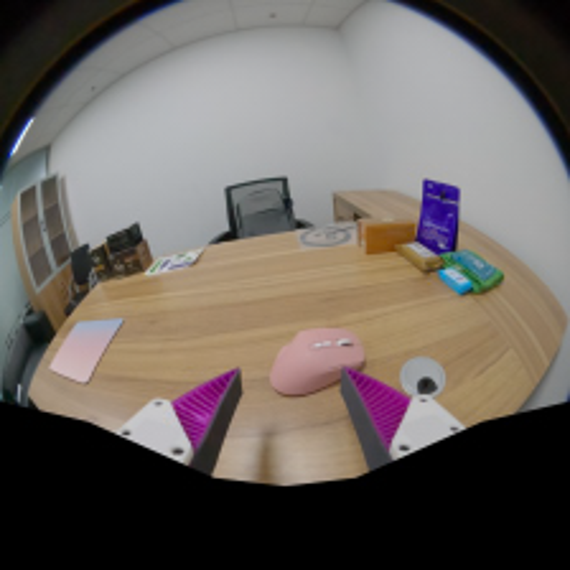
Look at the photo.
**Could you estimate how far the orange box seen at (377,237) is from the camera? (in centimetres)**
It's 51 centimeters away.

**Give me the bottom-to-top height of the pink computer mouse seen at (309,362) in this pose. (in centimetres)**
It's 4 centimeters tall.

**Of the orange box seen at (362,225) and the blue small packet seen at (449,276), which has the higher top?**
It's the orange box.

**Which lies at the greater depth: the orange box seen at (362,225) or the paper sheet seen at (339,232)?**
It's the paper sheet.

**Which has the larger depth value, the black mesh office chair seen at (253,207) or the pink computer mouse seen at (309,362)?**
the black mesh office chair

